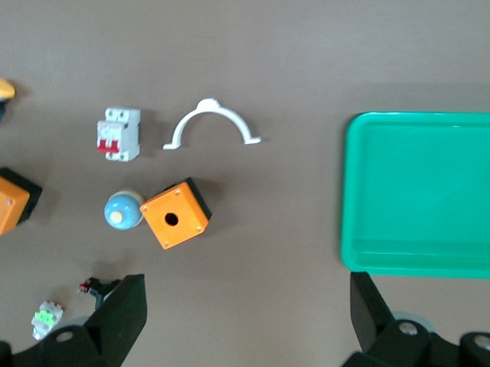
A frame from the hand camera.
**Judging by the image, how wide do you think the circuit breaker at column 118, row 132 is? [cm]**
Roughly 6.2cm.

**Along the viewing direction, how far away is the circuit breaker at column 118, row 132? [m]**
Roughly 0.501m.

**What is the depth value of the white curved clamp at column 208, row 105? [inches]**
Roughly 21.1in.

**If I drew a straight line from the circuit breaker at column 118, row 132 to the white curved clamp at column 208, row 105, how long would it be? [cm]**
Roughly 13.6cm.

